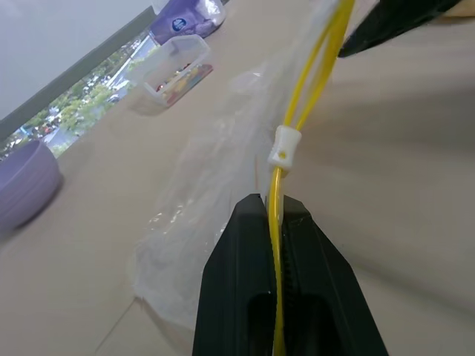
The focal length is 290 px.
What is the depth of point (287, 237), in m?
0.069
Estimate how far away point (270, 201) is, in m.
0.077
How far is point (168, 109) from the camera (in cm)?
34.6
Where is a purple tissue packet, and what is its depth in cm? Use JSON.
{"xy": [190, 22], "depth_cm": 39.9}
